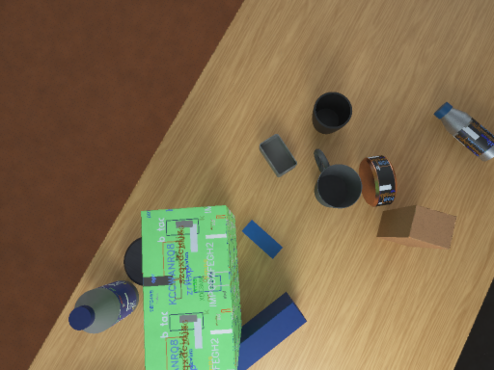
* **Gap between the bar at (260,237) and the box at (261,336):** 61 millimetres
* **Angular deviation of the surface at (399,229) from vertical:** 0 deg
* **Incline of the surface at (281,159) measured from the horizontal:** 0 deg
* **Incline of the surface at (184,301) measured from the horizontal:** 0 deg
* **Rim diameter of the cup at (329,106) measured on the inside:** 59 millimetres
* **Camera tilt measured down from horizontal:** 82 deg
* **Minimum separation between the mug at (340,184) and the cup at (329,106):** 36 millimetres
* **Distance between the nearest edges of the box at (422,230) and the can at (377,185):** 9 millimetres
